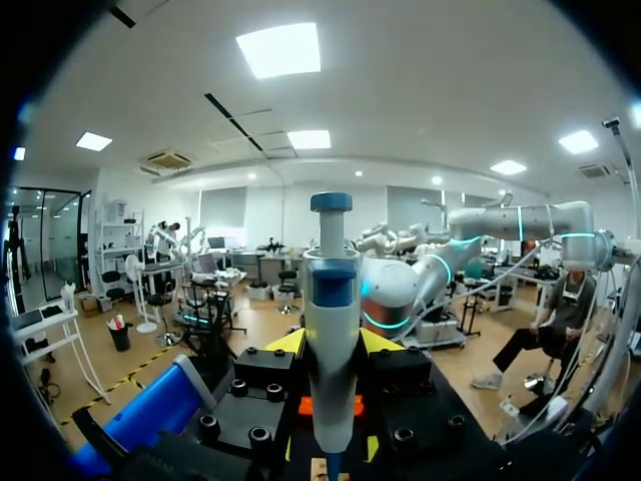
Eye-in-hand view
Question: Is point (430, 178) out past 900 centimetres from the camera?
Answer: No.

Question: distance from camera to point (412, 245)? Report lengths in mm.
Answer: 1656 millimetres.

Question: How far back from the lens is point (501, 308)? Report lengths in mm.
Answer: 2779 millimetres.

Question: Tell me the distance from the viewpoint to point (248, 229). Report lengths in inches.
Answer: 213.6 inches.

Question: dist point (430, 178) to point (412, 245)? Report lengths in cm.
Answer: 342.1 centimetres.

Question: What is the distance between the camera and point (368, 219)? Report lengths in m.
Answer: 5.275 metres.

